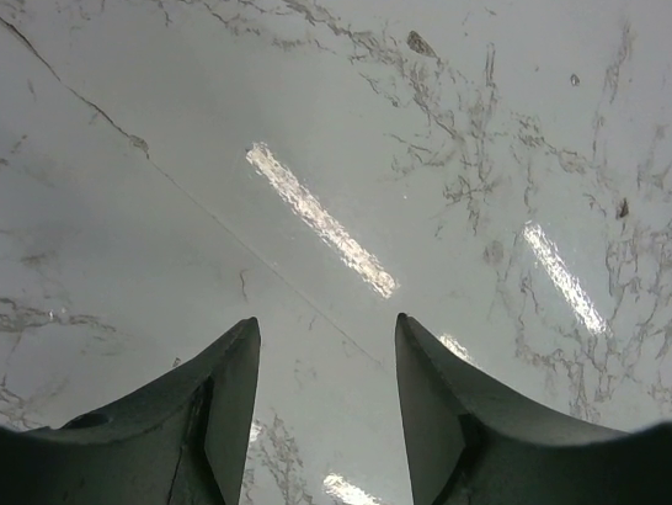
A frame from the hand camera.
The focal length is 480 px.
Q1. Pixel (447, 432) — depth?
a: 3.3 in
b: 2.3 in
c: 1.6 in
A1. a: 3.3 in

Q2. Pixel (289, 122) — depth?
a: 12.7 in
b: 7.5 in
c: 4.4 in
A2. b: 7.5 in

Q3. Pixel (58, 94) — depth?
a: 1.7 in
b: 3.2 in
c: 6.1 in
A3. c: 6.1 in

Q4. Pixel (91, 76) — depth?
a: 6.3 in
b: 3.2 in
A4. a: 6.3 in

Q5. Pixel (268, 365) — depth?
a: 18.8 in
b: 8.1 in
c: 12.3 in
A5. b: 8.1 in

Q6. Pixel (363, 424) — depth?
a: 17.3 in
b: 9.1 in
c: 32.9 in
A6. b: 9.1 in

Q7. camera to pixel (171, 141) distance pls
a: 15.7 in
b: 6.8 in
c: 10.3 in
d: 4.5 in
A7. b: 6.8 in

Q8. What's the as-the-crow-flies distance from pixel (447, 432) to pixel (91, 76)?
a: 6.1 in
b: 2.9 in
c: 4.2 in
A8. a: 6.1 in

